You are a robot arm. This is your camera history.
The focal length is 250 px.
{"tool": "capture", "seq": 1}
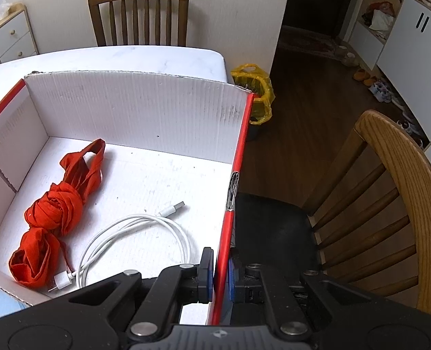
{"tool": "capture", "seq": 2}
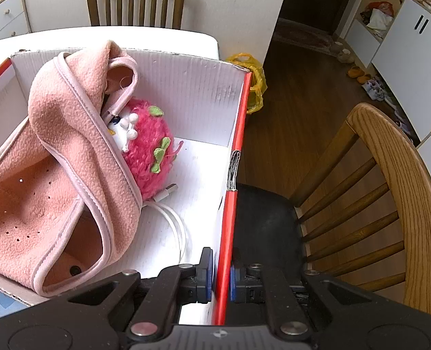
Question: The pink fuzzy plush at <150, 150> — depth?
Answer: roughly 18.5 centimeters

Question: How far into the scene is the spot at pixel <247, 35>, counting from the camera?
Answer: roughly 109.3 centimeters

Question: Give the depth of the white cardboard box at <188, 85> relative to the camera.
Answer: roughly 22.2 centimeters

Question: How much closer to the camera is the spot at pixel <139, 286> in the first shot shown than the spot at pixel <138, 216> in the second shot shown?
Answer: 10.5 centimeters

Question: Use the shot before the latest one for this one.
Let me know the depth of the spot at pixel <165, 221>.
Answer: roughly 24.4 centimeters

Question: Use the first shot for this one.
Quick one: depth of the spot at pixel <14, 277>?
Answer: roughly 17.4 centimeters

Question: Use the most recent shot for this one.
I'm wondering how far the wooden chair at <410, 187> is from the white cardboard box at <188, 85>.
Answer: roughly 34.4 centimeters

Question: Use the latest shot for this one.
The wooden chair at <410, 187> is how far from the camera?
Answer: roughly 30.4 centimeters

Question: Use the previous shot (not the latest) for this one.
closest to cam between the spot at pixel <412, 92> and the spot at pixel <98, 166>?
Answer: the spot at pixel <98, 166>

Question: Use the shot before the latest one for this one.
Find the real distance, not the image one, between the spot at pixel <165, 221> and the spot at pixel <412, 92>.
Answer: roughly 206.5 centimeters

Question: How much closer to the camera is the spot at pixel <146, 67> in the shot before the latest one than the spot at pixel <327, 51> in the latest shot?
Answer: 171.4 centimeters

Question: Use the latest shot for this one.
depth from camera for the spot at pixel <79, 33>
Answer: roughly 41.4 centimeters

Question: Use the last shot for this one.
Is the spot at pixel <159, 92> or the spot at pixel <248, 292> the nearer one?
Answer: the spot at pixel <248, 292>

